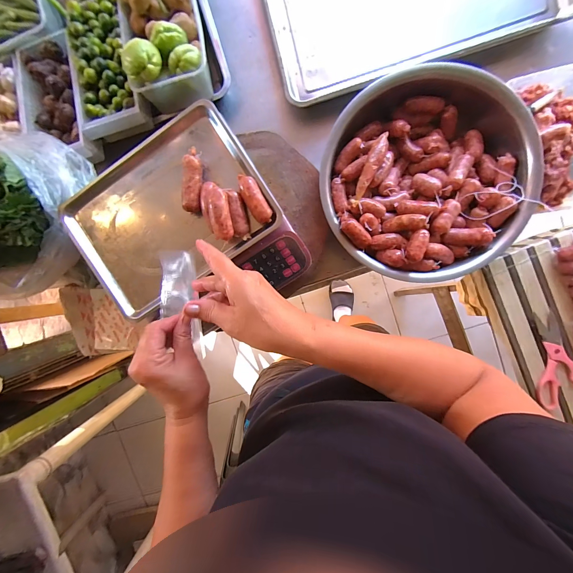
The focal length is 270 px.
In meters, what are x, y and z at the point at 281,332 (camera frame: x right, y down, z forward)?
(-0.004, 0.045, 0.260)

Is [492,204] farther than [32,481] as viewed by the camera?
No

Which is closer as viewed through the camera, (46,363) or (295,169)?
(295,169)

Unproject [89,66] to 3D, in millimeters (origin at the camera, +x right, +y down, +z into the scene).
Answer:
(-388, -434, 532)

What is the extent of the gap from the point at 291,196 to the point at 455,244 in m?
0.326

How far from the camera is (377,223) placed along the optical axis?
509 millimetres

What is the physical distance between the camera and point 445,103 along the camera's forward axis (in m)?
0.522

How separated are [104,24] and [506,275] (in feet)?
3.113

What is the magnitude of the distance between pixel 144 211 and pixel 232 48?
17.92 inches

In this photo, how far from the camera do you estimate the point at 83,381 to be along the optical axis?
1.038m

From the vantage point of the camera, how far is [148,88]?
0.533 metres

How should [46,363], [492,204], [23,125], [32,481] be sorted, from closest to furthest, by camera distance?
[492,204], [23,125], [32,481], [46,363]

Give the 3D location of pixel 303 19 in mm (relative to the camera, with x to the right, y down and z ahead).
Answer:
(37, -595, 601)

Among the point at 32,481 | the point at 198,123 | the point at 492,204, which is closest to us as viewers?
the point at 198,123

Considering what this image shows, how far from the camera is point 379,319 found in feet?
4.109

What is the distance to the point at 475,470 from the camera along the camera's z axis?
0.549ft

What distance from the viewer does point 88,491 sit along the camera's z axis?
1.363 metres

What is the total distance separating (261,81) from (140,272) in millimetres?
506

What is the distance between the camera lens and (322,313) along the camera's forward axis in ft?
4.186

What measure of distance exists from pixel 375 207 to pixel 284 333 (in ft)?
1.157

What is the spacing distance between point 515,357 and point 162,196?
74.2 cm

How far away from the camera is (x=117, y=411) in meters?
1.048

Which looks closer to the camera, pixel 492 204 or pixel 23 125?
pixel 492 204
